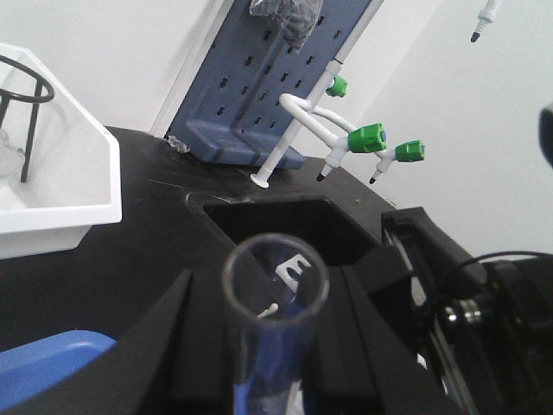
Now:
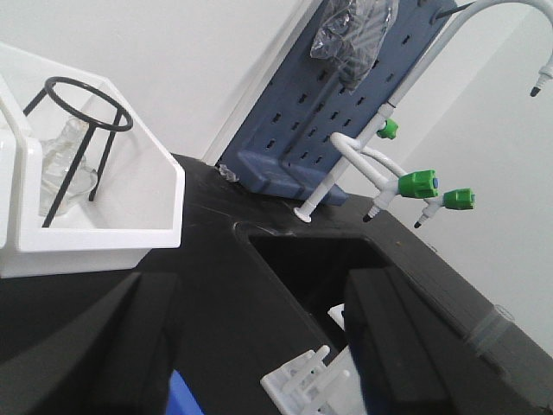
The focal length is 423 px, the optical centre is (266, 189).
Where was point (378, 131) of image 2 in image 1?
[327, 90]
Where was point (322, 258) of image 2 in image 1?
[283, 222]
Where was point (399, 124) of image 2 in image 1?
[348, 80]
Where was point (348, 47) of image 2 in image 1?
[289, 2]
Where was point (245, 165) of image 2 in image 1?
[196, 134]
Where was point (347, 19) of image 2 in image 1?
out of view
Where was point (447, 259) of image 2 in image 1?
hidden
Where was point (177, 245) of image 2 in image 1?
[118, 219]
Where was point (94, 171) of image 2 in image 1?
[21, 149]
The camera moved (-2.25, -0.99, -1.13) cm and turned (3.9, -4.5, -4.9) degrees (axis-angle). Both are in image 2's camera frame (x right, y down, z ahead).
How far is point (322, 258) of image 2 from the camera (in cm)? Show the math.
In image 1: (283, 222)
Lens distortion: small
Corrected for the turn = (283, 222) rotated by (-3.9, 4.5, 4.9) degrees = (313, 254)
Parallax in x = 313 - 322 = -9 px, too small to triangulate
Estimated depth: about 91.6 cm
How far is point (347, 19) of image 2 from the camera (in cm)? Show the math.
In image 1: out of view, so can't triangulate
Estimated depth: about 68.5 cm
